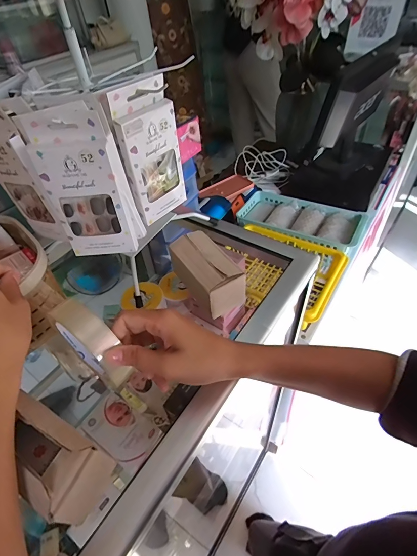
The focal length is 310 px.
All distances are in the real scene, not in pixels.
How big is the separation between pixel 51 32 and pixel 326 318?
2049 mm

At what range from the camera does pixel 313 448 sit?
113.8cm

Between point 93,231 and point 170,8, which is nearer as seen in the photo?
point 93,231

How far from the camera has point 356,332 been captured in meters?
1.578

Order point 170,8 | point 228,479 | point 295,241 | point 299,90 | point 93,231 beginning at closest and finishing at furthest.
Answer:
1. point 93,231
2. point 295,241
3. point 299,90
4. point 228,479
5. point 170,8

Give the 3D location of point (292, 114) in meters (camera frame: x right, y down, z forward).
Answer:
(0.274, -0.534, 1.025)

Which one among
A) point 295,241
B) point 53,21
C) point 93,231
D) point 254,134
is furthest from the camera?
point 254,134

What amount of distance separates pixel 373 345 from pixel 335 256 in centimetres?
110.6

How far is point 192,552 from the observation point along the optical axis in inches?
39.86

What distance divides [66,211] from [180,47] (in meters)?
2.420

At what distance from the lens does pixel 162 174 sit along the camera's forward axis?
36.0 centimetres

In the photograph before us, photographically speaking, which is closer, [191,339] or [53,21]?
[191,339]

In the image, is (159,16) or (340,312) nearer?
(340,312)

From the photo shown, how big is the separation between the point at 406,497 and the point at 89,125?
1357mm

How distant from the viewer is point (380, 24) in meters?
1.003

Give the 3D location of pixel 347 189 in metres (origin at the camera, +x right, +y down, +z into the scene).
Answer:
(0.404, -0.257, 0.906)

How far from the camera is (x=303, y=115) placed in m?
1.048

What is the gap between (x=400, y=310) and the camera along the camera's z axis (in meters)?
1.545

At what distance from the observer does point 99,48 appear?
1628 millimetres

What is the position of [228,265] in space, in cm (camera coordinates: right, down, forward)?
(2.4, -1.5, 36.7)

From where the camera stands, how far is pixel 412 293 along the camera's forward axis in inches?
61.94

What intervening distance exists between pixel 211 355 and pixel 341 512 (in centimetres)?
120.1

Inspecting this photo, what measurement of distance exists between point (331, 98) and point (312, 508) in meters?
1.304
